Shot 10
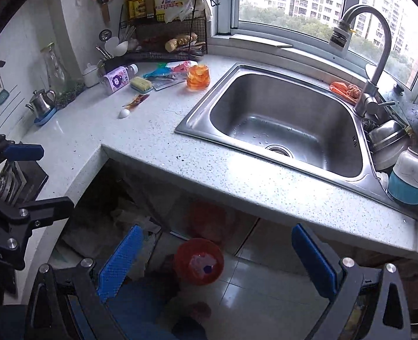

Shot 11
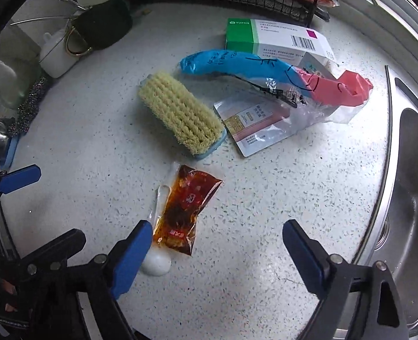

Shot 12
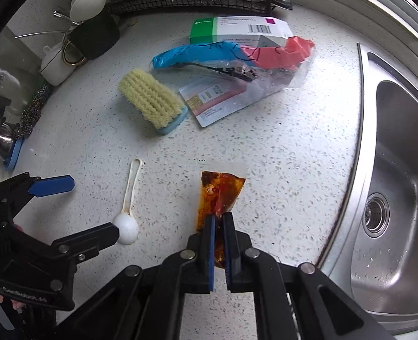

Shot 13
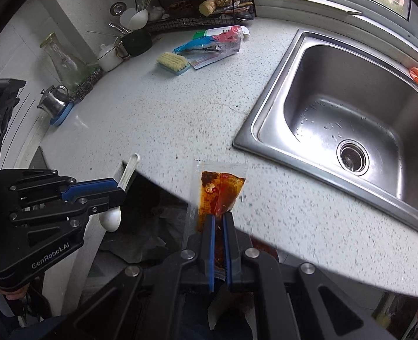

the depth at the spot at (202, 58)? I'd estimate 31.9 cm.
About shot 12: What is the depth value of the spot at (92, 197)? I'd estimate 17.4 cm.
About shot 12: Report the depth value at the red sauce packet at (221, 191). Depth: 12.6 cm.
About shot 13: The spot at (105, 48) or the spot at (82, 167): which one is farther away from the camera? The spot at (105, 48) is the more distant one.
